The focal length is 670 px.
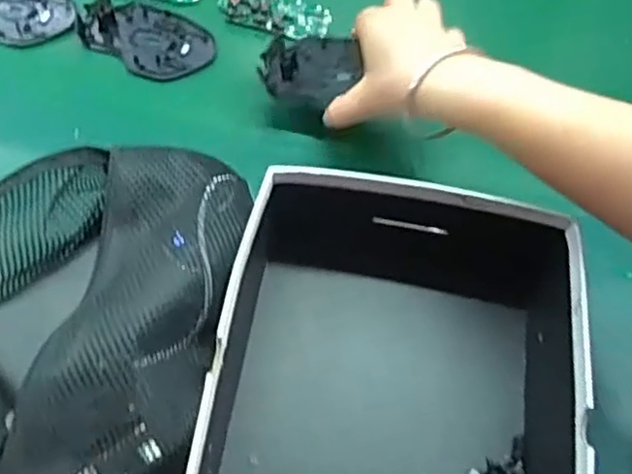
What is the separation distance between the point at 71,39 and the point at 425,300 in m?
0.367

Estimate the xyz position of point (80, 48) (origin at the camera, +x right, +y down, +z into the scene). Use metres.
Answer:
(-0.200, -0.159, 0.563)

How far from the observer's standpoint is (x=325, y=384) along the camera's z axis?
432 mm

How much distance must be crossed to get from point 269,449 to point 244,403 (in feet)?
0.107

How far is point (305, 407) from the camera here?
0.424 metres

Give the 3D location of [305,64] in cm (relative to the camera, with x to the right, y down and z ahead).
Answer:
(-0.9, -13.6, 53.2)

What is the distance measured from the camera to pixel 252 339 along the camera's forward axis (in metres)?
0.442

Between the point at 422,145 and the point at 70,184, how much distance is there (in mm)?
273

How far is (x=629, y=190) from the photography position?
0.340 meters

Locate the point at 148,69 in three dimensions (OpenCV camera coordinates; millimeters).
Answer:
(-139, -138, 550)

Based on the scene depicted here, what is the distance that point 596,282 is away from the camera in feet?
1.560

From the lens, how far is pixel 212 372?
34.7 cm

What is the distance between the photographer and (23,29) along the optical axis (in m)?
0.565

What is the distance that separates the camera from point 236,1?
589mm

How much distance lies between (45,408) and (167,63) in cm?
31.1

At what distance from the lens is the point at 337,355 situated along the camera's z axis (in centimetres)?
44.2

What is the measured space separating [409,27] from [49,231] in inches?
10.65

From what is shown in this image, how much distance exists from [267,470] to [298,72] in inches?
11.65
